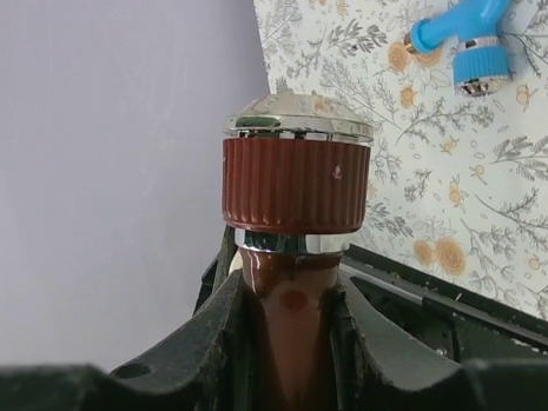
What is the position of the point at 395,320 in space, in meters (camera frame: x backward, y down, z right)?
(-0.542, 0.139, 0.146)

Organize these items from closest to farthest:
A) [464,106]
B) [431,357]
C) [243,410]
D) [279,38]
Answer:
[431,357]
[243,410]
[464,106]
[279,38]

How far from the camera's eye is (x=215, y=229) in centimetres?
78.3

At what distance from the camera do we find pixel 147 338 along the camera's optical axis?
2.497ft

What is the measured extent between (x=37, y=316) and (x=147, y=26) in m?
0.458

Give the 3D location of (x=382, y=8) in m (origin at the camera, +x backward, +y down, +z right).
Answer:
(-0.446, -0.188, 0.105)

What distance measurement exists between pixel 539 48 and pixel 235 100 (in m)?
0.520

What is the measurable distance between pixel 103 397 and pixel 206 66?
0.746m

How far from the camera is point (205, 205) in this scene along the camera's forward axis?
771 millimetres

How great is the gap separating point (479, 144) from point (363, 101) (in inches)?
6.42

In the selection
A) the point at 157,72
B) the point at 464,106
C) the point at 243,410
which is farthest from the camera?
the point at 157,72

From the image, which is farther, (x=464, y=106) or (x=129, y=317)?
(x=129, y=317)

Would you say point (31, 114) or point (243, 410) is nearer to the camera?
point (243, 410)

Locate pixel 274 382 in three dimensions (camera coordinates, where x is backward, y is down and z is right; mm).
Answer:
(-111, 43, 0)

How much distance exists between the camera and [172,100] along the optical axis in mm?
728

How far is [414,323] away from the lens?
0.518 metres

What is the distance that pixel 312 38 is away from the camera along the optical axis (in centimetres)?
57.2

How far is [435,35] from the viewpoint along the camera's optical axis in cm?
36.7

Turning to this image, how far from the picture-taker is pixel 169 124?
730 mm

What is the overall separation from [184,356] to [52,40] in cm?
68.5

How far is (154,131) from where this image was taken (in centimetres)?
72.3

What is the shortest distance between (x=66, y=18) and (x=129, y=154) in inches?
7.87

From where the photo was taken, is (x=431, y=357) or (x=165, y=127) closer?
(x=431, y=357)
